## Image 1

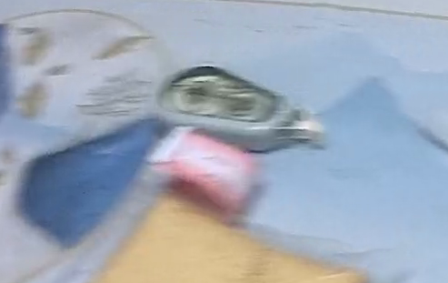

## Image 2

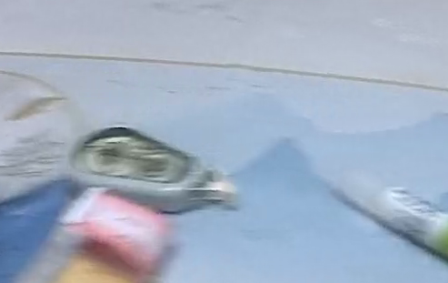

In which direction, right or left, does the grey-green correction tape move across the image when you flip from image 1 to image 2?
left
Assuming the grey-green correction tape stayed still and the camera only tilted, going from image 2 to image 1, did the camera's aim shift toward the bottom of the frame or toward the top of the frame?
toward the bottom of the frame
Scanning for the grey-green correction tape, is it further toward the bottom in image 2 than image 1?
yes
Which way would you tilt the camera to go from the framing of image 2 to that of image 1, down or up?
down
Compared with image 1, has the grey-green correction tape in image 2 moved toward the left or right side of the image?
left
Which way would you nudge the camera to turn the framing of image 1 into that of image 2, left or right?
right
